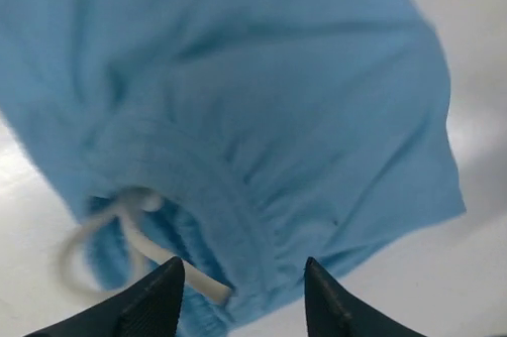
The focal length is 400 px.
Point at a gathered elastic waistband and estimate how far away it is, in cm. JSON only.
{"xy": [227, 216], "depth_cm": 25.8}
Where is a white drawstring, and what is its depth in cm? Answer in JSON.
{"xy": [126, 231], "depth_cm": 24.5}
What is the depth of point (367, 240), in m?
0.298
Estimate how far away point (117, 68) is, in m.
0.230
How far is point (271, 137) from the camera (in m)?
0.258
